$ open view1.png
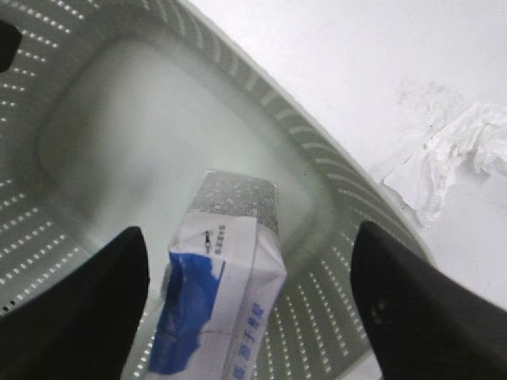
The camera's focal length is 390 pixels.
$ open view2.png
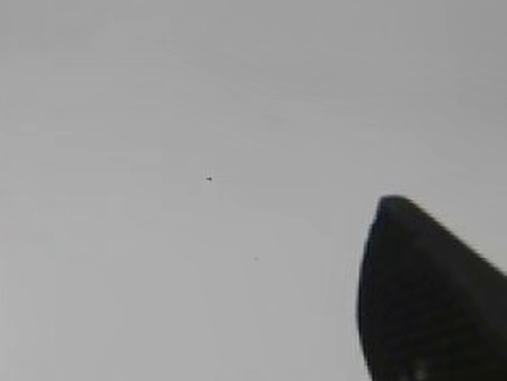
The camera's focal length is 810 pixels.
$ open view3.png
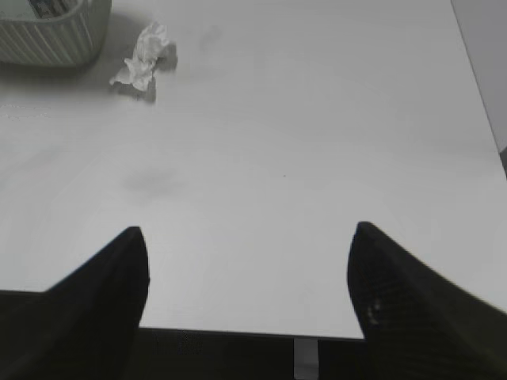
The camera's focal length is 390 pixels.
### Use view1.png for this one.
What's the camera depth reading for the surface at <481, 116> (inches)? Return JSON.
{"estimate_in": 10.0}

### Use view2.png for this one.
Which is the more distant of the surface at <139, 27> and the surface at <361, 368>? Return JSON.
{"estimate": "surface at <139, 27>"}

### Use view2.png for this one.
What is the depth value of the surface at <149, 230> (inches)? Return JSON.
{"estimate_in": 14.6}

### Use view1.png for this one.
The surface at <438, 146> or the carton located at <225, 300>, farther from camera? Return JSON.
{"estimate": "surface at <438, 146>"}

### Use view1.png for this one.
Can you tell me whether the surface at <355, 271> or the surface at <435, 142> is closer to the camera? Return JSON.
{"estimate": "surface at <355, 271>"}

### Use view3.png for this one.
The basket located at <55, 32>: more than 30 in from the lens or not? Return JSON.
{"estimate": false}

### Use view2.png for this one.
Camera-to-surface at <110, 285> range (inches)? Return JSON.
{"estimate_in": 14.0}

